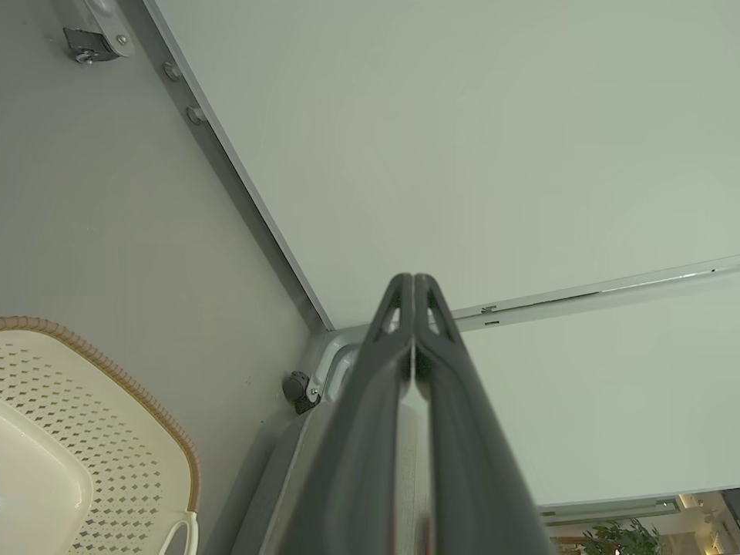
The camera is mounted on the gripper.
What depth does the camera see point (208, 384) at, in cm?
approximately 67.6 centimetres
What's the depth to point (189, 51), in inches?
approximately 25.5 inches
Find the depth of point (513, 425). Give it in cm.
approximately 111.2 centimetres
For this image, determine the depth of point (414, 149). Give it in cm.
approximately 68.6 centimetres
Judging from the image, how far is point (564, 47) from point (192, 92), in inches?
approximately 27.1 inches
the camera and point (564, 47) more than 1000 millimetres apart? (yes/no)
no
